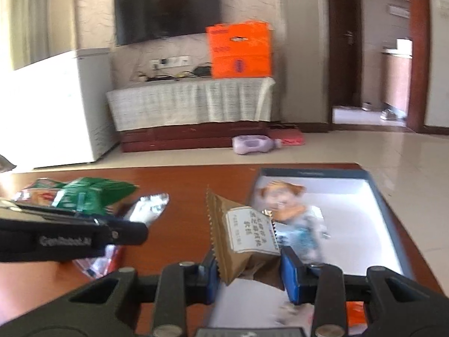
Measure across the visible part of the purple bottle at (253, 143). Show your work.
True size ≈ 34.5 cm
Edge pixels: (232, 145), (280, 142)
Size in pixels = sqrt((280 - 232)^2 + (145 - 142)^2) = 48 px
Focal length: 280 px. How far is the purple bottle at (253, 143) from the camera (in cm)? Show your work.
Depth = focal length * true size / size in pixels = 280 * 34.5 / 48 = 201.2 cm
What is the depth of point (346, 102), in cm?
355.2
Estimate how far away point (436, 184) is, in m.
1.417
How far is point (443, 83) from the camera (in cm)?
214.1
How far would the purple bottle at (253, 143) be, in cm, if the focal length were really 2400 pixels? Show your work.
Depth = focal length * true size / size in pixels = 2400 * 34.5 / 48 = 1725.0 cm
